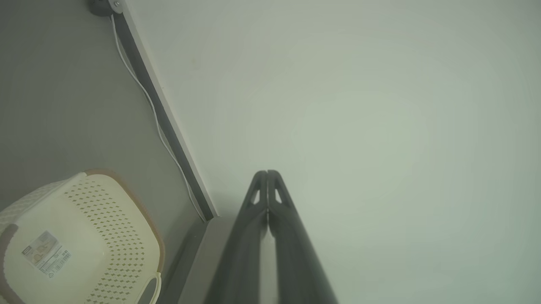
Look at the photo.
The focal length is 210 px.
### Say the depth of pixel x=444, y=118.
67.9 centimeters

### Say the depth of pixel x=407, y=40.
57.7 centimeters

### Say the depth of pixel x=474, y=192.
79.3 centimeters

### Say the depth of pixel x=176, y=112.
76.6 centimeters

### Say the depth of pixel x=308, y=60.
62.9 centimeters

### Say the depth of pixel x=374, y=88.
65.5 centimeters

